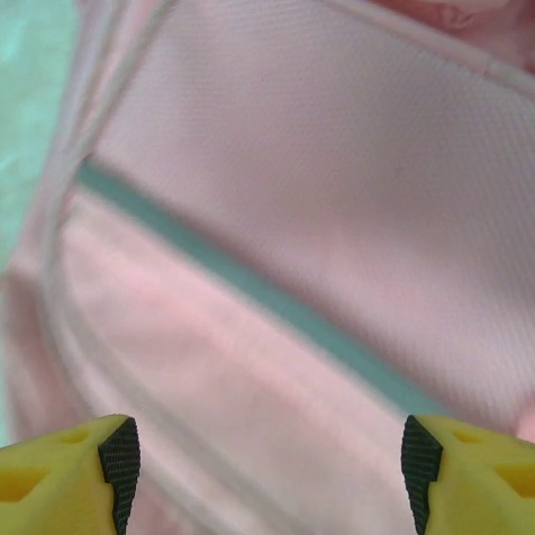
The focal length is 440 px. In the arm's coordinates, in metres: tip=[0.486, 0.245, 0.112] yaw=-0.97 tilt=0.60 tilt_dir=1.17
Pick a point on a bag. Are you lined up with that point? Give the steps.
Bag: at (381, 187)
Where the gripper would land, going straight down: (321, 391)
Gap right in the picture ≈ 0.020 m
Gap up in the picture ≈ 0.060 m
Picture right, in the arm's axes = (cos(yaw), sin(yaw)) = (cos(-0.97), sin(-0.97)) = (0.565, -0.825)
Picture up, in the arm's axes = (-sin(yaw), cos(yaw)) = (0.825, 0.565)
Move = gap right * picture right + gap up * picture up = 0.020 * (0.565, -0.825) + 0.060 * (0.825, 0.565) = (0.061, 0.017) m
New position = tip + move = (0.486, 0.245) + (0.061, 0.017) = (0.547, 0.262) m
Length of the move = sqrt(0.061^2 + 0.017^2) = 0.063 m
Lined up (within 0.02 m)? 0.063 >= 0.02, so no
